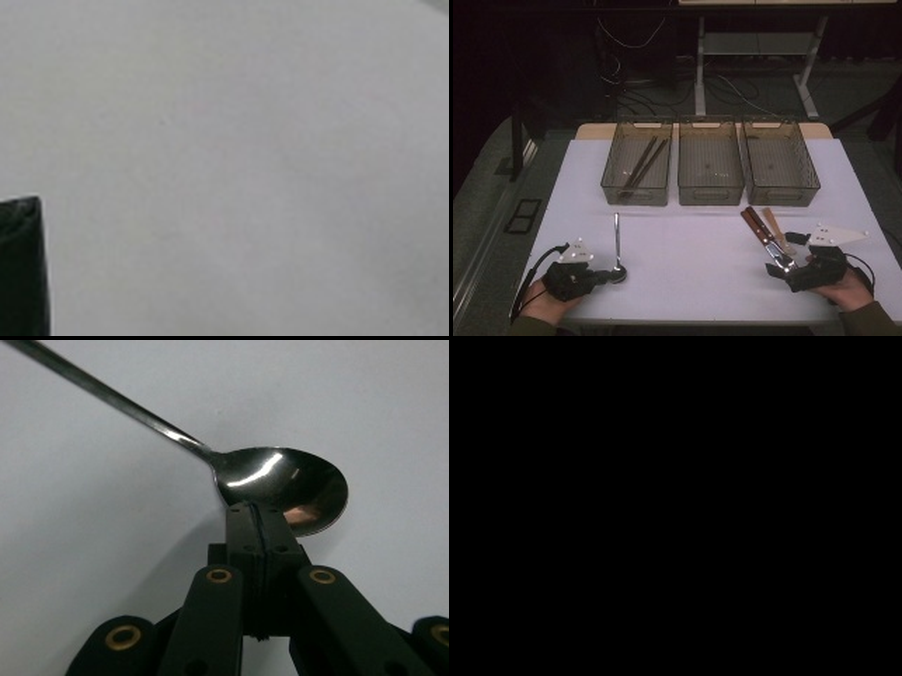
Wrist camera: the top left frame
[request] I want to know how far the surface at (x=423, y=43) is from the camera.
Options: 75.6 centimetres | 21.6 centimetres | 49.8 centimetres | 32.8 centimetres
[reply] 21.6 centimetres
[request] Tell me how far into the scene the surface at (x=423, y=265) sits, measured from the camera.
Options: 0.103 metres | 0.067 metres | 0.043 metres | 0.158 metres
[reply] 0.158 metres
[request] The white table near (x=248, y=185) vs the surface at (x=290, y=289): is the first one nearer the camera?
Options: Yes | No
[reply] No
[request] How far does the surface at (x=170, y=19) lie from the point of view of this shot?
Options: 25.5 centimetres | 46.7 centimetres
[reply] 25.5 centimetres
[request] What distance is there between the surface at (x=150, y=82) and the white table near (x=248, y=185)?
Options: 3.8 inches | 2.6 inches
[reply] 2.6 inches
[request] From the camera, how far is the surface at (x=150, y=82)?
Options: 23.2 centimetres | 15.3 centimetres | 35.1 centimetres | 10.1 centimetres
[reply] 23.2 centimetres
